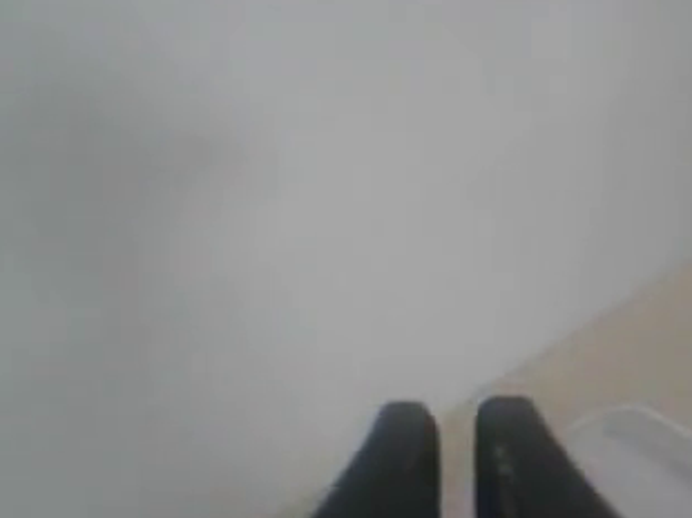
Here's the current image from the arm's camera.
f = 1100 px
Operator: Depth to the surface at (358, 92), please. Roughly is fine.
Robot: The surface at (358, 92) sits about 0.73 m away.
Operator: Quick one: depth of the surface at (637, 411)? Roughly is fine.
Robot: Its depth is about 0.75 m.
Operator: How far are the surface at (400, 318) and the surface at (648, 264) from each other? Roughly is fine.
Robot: Approximately 0.25 m.
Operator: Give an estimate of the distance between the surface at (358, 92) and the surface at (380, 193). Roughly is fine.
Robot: It's about 0.07 m.
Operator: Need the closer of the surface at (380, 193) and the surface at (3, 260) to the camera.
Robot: Closer: the surface at (3, 260)
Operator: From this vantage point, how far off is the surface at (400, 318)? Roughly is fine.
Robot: Around 0.79 m.
